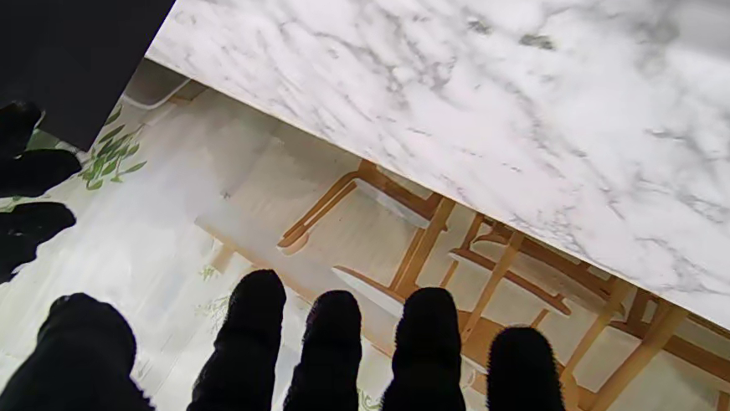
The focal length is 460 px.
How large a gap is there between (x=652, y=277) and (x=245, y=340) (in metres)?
0.342

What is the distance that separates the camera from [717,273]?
0.977 ft

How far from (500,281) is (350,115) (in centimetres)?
30.7

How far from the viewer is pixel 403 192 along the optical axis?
64.9cm

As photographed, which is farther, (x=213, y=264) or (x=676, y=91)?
(x=213, y=264)

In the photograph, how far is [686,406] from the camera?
0.542 metres

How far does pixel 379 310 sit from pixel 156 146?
0.466 m

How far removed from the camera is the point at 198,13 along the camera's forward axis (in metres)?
0.388

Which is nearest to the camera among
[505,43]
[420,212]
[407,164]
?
[505,43]

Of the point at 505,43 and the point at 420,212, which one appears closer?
the point at 505,43

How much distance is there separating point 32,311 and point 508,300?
2.402 feet

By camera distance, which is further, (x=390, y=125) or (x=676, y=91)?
(x=390, y=125)

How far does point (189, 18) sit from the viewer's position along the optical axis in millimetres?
412

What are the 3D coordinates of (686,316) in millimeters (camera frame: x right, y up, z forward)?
(365, -130, 570)

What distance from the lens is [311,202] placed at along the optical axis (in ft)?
2.171

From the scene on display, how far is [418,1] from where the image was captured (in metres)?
0.213

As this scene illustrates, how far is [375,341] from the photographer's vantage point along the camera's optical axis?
583mm

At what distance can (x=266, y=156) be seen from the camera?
0.699 metres

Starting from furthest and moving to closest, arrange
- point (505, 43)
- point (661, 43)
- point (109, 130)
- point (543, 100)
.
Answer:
point (109, 130) → point (543, 100) → point (505, 43) → point (661, 43)

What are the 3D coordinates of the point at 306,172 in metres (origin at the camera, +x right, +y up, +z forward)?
(-0.087, 0.047, 0.679)

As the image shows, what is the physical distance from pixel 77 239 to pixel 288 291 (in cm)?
38.9

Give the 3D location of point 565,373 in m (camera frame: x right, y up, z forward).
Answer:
(0.234, -0.199, 0.559)

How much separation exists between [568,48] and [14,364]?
847 millimetres
